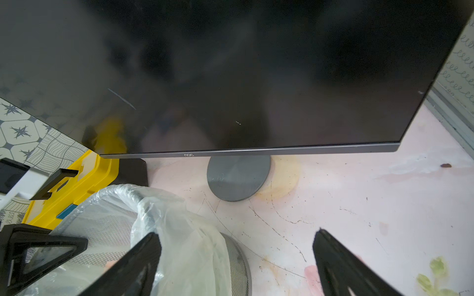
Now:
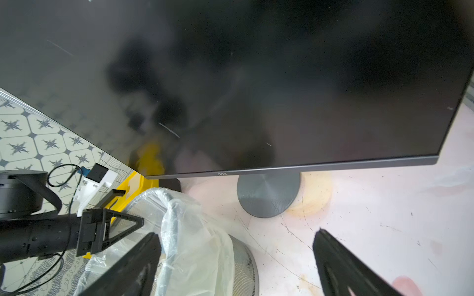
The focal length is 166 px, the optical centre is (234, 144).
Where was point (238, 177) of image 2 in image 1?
[209, 159]
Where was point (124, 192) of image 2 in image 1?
[76, 172]
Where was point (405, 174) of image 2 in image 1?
[365, 162]
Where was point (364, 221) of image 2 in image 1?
[325, 205]
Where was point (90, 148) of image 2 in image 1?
[32, 119]
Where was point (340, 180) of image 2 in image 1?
[308, 166]
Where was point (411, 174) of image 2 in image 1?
[370, 162]
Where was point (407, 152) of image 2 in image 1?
[373, 138]
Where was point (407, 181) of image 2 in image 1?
[366, 169]
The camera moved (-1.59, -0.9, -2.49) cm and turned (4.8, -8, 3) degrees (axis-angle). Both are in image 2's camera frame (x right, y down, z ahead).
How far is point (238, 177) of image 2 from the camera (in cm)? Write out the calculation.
In image 1: (209, 159)
Lens distortion: small
Corrected for the turn = (209, 159) rotated by (-4.8, 8, -3) degrees = (233, 174)
Shift in x = 233 - 238 = -5 px, too small to triangulate
Depth ≈ 58.3 cm
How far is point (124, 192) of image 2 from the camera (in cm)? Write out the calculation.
In image 1: (76, 172)
Lens distortion: small
Corrected for the turn = (76, 172) rotated by (-4.8, 8, -3) degrees = (115, 190)
Shift in x = 115 - 124 = -9 px, too small to triangulate
Depth ≈ 59.9 cm
